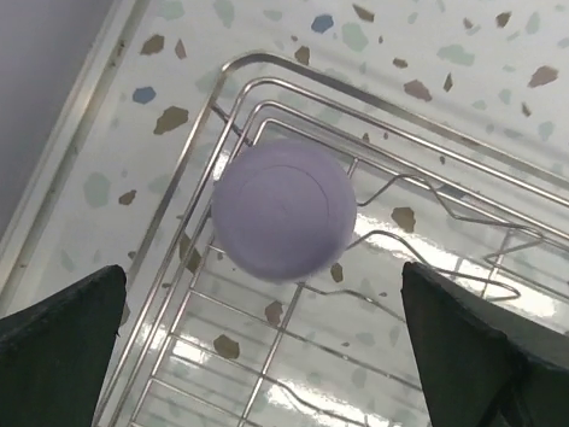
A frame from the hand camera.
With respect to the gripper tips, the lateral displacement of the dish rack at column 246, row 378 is 2 centimetres to the left.
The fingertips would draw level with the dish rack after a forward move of 4 centimetres.
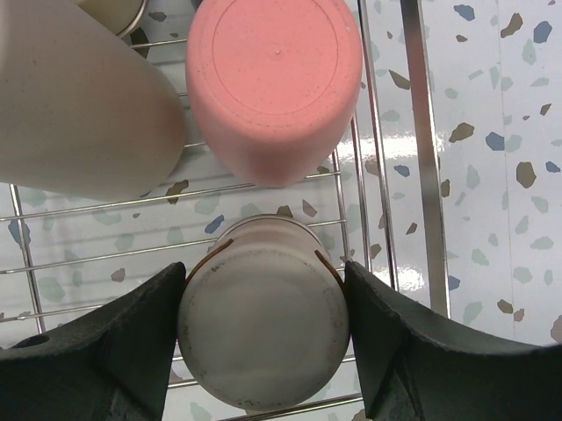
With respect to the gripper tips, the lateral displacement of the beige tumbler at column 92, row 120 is 6 centimetres to the left.
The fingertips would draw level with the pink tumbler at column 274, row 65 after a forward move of 2 centimetres.
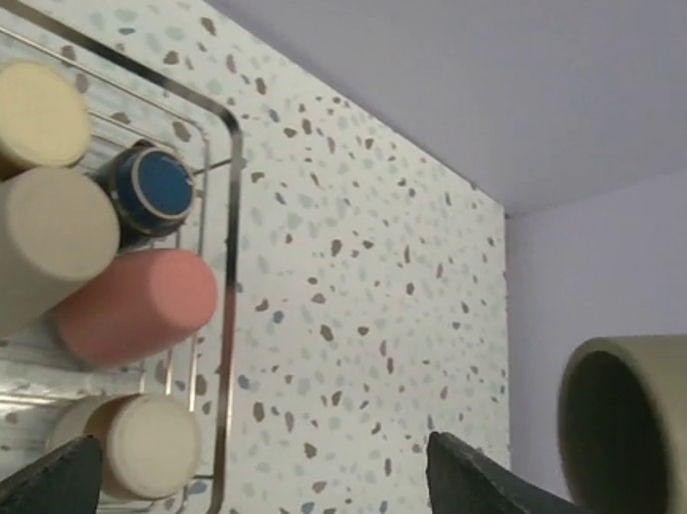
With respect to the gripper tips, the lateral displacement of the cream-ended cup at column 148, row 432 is 8 centimetres to the left.
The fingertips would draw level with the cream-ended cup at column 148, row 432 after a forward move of 13 centimetres.
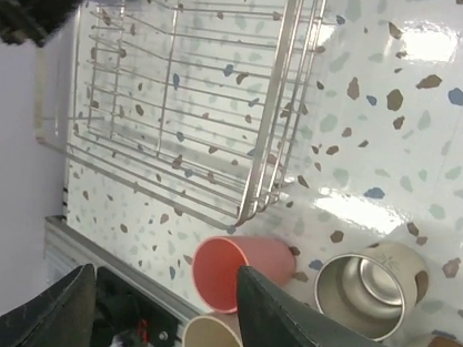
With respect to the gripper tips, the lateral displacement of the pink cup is 6 centimetres to the right.
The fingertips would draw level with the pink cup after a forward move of 20 centimetres.
